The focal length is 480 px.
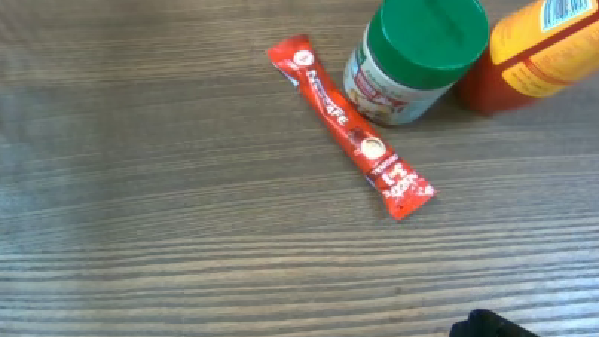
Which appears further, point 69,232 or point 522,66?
point 522,66

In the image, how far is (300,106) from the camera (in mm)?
358

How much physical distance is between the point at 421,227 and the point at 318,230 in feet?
0.23

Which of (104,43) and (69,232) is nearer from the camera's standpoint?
(69,232)

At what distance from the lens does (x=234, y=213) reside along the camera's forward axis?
32.6 cm

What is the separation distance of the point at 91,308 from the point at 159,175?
0.317ft

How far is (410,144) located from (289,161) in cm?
9.0

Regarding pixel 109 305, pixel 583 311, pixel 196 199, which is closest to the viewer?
pixel 109 305

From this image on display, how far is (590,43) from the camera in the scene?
29.6 cm

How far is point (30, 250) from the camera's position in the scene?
0.29m

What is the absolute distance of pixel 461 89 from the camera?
0.38m

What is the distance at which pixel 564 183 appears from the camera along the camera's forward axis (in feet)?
1.22

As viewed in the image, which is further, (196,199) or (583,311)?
(583,311)

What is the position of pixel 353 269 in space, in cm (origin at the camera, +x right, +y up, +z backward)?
(3.4, -6.7, -32.7)

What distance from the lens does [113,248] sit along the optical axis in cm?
30.5

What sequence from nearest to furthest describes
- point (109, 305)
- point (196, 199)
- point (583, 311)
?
point (109, 305), point (196, 199), point (583, 311)

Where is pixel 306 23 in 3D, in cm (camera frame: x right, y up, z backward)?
(0.5, 11.4, -38.1)

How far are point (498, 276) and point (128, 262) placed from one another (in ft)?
0.81

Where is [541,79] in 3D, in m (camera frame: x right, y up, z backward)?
(0.153, 0.057, -0.330)

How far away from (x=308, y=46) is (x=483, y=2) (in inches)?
6.15

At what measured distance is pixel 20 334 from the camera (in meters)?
0.28

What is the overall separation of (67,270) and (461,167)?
0.921 feet

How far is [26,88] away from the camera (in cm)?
32.8
